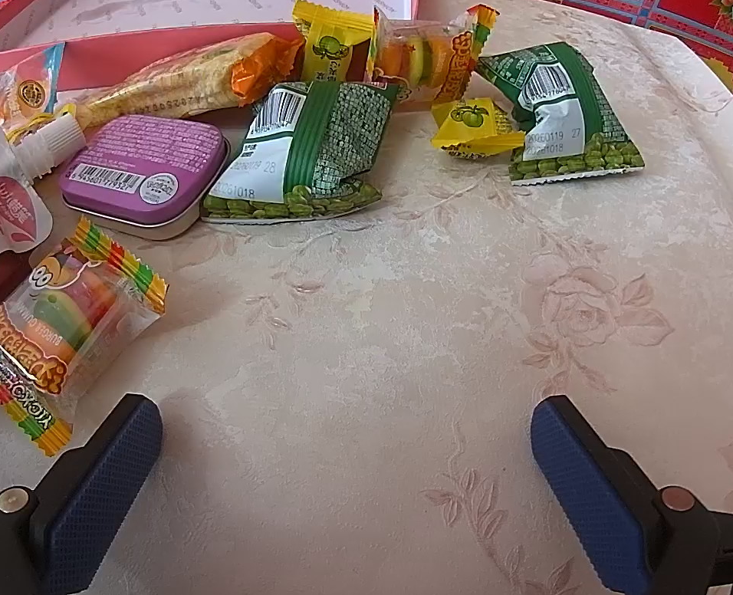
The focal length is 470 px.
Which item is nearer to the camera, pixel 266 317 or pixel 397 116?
pixel 266 317

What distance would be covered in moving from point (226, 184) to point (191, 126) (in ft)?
0.105

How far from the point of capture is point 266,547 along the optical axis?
99 millimetres

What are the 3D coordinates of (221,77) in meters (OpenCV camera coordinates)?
(-0.049, -0.075, 0.143)

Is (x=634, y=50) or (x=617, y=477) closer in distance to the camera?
(x=617, y=477)

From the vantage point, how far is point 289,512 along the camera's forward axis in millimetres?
104

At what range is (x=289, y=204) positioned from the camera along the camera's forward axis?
141 millimetres

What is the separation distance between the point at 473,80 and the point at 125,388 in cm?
19.4

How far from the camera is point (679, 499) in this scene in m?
0.067

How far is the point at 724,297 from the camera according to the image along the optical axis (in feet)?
0.459

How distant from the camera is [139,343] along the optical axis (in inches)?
4.90

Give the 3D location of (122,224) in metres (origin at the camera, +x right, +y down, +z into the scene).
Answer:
(-0.079, -0.023, 0.137)

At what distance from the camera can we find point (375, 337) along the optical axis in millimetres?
130

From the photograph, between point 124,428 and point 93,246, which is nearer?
point 124,428

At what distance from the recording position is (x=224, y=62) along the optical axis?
0.460ft

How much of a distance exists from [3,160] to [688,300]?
246mm

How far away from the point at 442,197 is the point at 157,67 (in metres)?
0.124
